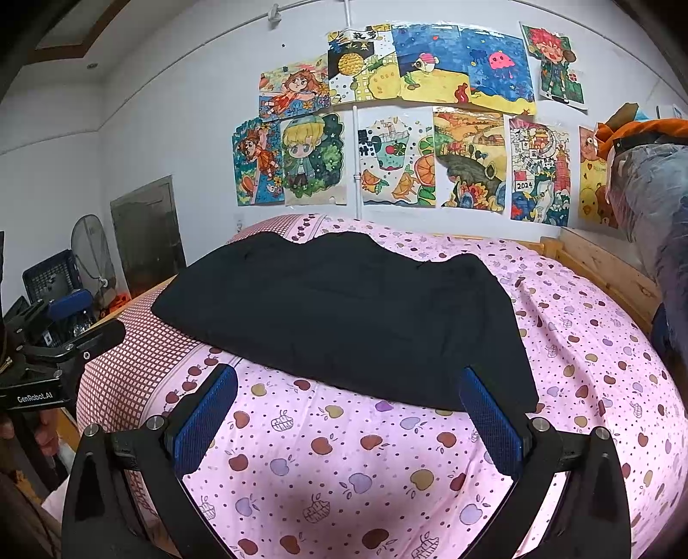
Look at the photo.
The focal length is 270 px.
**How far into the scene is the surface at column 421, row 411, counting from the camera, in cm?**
Approx. 24.3 cm.

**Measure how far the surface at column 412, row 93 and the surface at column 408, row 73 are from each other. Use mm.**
Approx. 82 mm.

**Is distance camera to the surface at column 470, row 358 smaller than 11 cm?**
No.

